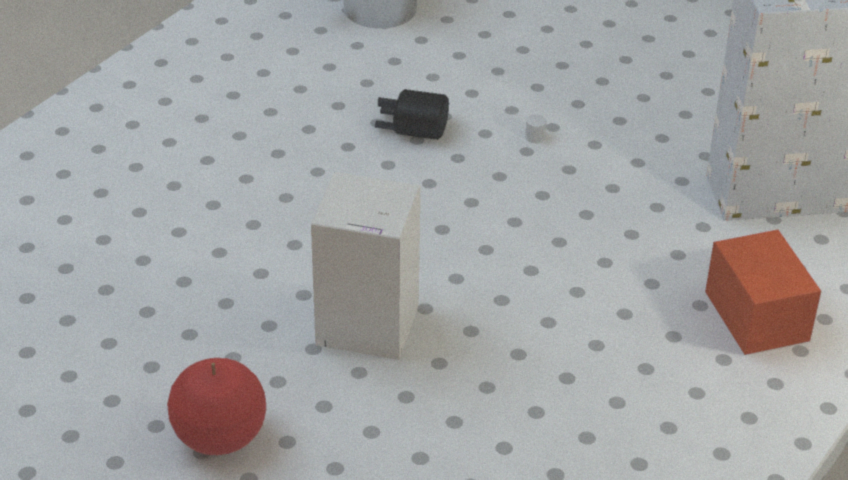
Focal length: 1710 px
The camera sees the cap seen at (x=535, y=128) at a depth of 1.54 m.
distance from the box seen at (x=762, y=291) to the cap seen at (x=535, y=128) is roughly 0.31 m
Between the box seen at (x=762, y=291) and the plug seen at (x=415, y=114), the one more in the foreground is the box.
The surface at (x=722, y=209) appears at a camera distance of 1.47 m.
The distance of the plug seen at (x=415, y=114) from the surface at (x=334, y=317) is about 0.28 m.
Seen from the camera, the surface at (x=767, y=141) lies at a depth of 1.42 m.
